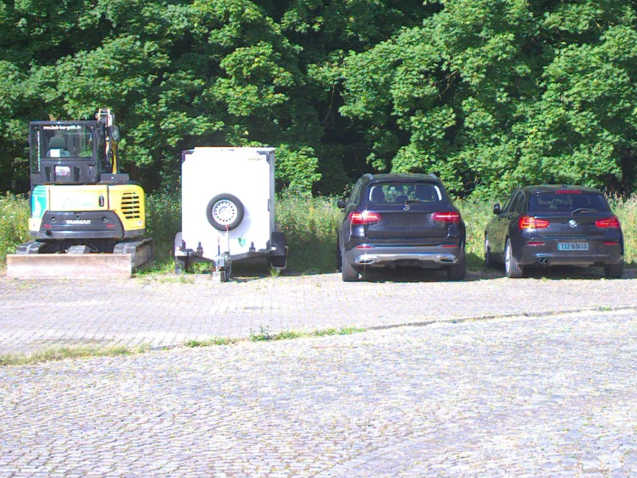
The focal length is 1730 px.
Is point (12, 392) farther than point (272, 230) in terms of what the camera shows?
No

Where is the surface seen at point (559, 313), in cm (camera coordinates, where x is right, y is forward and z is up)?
(284, 2033, -87)

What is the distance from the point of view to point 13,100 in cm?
3755

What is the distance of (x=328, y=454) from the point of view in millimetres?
9838

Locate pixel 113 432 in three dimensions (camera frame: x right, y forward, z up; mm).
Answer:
(-1266, 10698, -1190)

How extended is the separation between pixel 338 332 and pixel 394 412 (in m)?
6.62

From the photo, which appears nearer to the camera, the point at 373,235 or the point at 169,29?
the point at 373,235

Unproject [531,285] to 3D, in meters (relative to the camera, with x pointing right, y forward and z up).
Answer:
(3.10, 25.11, -0.68)

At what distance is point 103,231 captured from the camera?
2828 cm

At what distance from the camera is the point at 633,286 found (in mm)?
24853

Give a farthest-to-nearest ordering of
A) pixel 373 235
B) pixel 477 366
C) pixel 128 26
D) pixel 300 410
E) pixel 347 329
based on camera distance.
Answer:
pixel 128 26, pixel 373 235, pixel 347 329, pixel 477 366, pixel 300 410

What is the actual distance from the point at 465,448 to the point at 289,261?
1826cm

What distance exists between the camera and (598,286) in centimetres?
2483

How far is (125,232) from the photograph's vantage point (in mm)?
28445

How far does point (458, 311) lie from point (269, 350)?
5241 mm

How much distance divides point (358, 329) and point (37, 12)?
21.4 m

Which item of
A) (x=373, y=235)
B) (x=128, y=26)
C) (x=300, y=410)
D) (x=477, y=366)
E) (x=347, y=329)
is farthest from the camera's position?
(x=128, y=26)

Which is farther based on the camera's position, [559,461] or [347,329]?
[347,329]

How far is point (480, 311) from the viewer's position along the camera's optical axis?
20782 millimetres

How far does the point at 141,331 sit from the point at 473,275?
8191 millimetres

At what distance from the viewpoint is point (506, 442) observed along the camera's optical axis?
1028 cm

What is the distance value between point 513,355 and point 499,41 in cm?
2399

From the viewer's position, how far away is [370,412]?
11.5 m
